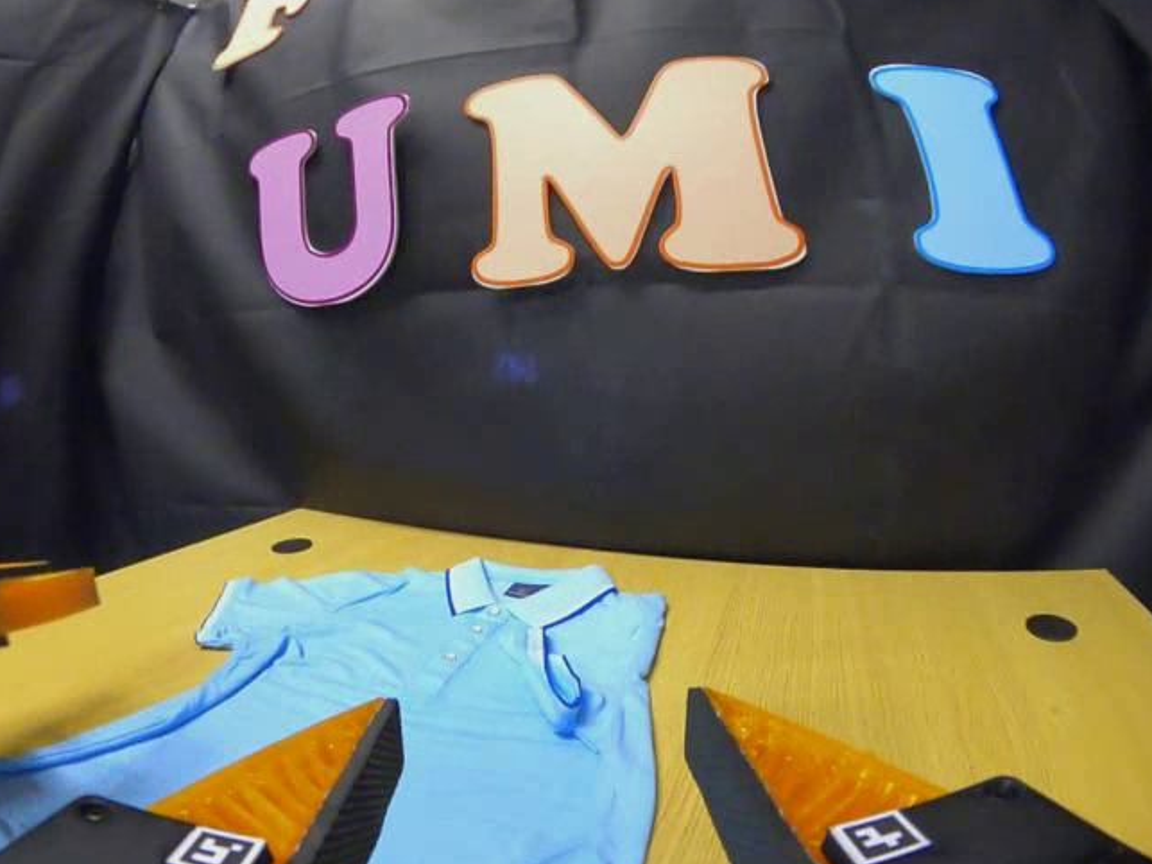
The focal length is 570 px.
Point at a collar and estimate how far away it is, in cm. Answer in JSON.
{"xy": [583, 585], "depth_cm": 54.6}
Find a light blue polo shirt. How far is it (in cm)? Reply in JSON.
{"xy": [504, 648], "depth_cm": 44.6}
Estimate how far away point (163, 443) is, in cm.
84.6
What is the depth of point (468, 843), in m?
0.238
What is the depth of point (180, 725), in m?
0.309
